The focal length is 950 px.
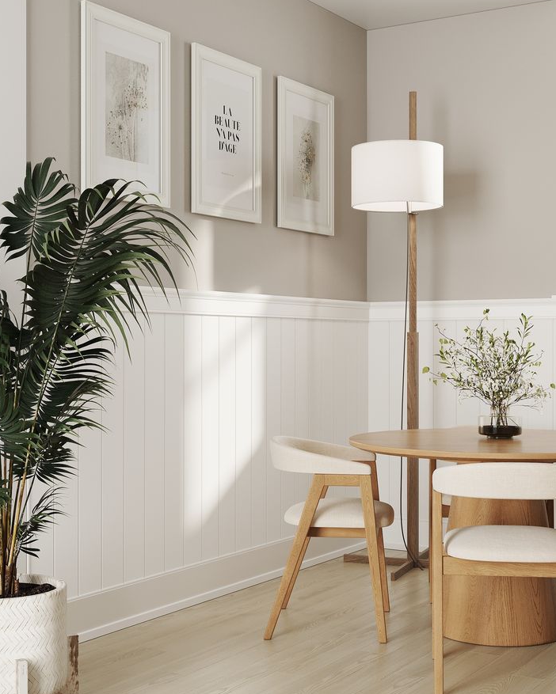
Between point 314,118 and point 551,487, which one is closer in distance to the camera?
point 551,487

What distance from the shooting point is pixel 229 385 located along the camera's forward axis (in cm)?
400

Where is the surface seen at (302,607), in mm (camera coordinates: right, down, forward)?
(100, 1039, 3773)

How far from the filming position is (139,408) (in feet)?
11.6

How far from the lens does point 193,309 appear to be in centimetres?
377

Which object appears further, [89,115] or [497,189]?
[497,189]

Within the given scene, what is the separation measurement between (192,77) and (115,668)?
2254mm

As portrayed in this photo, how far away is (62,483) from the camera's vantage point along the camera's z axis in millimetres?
3186

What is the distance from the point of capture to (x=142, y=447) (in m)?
3.55

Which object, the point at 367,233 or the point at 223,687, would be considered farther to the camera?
the point at 367,233

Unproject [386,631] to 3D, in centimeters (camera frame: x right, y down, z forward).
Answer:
(39, 103, 342)

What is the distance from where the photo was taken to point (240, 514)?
4.10 m

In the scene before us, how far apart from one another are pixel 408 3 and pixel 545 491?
9.39 ft

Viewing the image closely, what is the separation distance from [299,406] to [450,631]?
4.76 ft

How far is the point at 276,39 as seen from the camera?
14.3ft

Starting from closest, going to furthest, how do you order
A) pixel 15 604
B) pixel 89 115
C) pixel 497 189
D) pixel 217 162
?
pixel 15 604
pixel 89 115
pixel 217 162
pixel 497 189

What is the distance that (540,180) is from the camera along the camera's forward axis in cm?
459

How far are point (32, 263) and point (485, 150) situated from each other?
2.57 meters

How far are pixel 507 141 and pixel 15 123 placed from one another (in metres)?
2.60

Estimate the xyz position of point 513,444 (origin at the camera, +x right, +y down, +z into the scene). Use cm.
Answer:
(83, 34, 332)

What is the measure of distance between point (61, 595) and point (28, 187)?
1154 millimetres

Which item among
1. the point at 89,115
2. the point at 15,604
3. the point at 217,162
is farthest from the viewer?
the point at 217,162

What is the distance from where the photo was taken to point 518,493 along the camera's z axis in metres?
2.72
